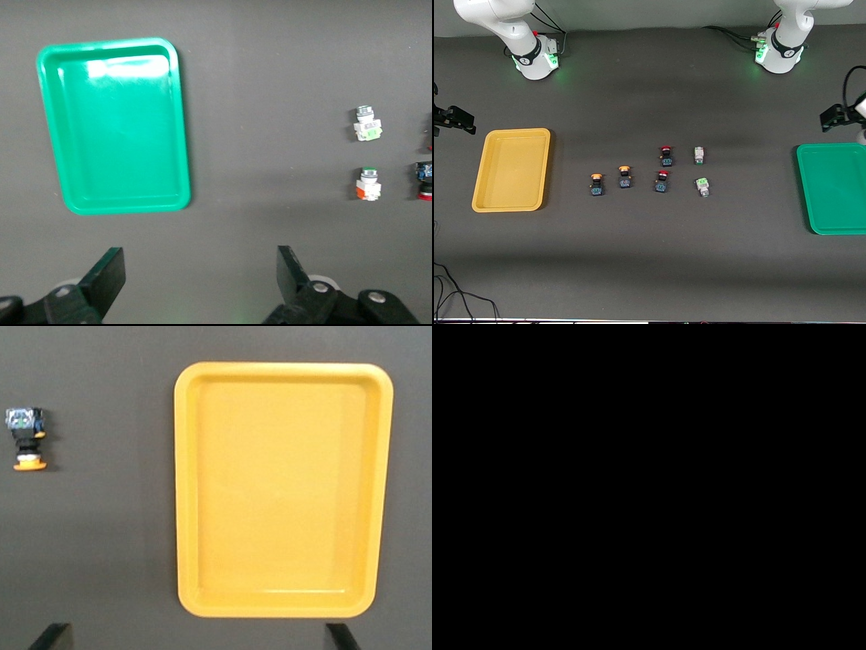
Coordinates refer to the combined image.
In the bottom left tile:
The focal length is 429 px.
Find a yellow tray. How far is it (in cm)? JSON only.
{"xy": [282, 493], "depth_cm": 57.2}
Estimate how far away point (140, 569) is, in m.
0.601
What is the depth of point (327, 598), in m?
0.596
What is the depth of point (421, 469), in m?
0.564
